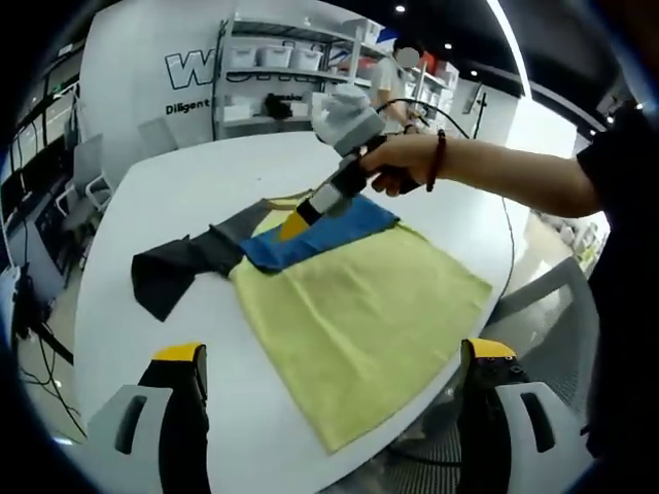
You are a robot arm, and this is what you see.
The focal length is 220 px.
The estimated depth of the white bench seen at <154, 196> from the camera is 43 cm.
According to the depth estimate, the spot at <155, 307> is 22 cm from the camera.
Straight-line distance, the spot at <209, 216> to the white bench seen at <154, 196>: 25 cm.
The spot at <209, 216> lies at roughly 39 cm from the camera.
